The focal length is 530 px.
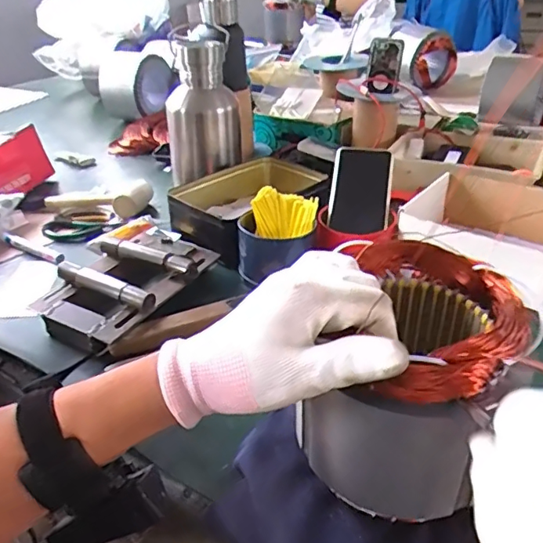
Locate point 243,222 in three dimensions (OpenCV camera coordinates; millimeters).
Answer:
(-37, -64, 684)

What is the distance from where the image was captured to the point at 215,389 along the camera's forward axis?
0.979ft

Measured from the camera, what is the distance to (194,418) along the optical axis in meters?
0.313

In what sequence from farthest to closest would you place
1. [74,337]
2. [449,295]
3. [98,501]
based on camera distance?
1. [74,337]
2. [449,295]
3. [98,501]

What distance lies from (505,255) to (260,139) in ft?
2.317

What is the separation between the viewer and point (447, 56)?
1.450 m

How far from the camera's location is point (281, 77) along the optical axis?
1.207 metres

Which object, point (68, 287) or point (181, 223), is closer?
point (68, 287)

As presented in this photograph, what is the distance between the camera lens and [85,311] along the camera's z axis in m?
0.599

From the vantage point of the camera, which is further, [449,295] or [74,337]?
[74,337]

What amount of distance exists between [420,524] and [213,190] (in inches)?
23.75

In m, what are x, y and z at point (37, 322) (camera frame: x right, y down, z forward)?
(-0.275, 0.060, 0.618)

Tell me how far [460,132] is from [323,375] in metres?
0.855

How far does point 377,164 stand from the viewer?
2.462 ft

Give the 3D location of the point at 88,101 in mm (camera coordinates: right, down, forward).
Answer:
(-553, -515, 1595)

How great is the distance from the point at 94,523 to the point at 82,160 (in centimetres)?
93.3

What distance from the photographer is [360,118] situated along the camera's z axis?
1.001 metres

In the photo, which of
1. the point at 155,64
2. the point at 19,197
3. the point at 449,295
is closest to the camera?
the point at 449,295

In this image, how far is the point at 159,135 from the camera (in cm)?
117.6

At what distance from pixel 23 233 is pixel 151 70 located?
23.87 inches

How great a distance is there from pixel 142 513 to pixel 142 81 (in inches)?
44.91

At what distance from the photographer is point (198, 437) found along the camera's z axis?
0.485 meters

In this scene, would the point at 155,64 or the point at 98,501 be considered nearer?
the point at 98,501
